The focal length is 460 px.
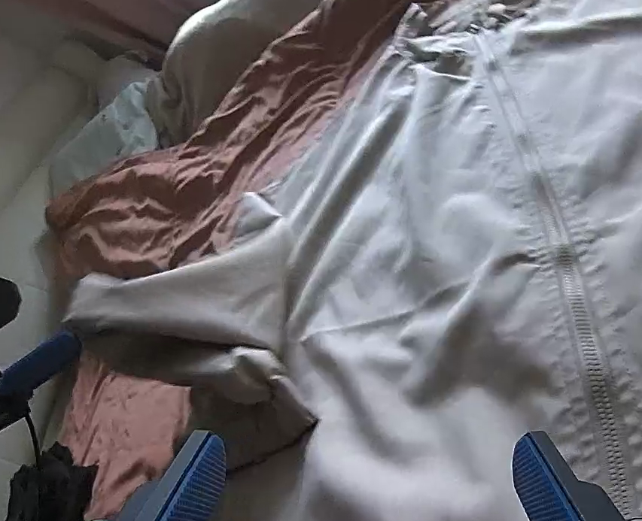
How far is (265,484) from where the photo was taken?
0.788ft

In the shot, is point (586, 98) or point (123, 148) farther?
point (123, 148)

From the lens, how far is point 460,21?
0.400 meters

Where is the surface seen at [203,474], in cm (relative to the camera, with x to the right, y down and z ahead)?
(-2.8, 4.8, 9.8)

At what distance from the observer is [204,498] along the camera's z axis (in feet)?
0.314

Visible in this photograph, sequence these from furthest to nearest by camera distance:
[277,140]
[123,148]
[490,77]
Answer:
[123,148] → [277,140] → [490,77]

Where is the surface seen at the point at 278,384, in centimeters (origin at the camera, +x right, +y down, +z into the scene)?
(-2.3, 6.4, 23.9)

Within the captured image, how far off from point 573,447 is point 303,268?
0.760 feet

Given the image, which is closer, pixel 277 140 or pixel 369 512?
pixel 369 512

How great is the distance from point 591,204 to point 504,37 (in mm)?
207

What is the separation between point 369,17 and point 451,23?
0.180 meters

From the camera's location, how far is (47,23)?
4.239 feet

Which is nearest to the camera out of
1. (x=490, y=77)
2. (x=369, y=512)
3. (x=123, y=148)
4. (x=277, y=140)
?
(x=369, y=512)

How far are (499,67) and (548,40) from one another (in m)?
0.043

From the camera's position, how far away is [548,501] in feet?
0.260

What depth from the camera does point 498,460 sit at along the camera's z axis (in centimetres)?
15.9

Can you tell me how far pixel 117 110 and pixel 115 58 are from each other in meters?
0.518

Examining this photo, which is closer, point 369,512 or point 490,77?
point 369,512

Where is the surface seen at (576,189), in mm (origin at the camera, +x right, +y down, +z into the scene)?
(121, -37, 201)

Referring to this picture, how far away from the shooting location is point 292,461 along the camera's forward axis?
0.235m

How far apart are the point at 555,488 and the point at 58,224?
1060 mm

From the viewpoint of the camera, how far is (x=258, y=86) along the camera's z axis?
2.284ft

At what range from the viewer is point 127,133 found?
104.3 centimetres
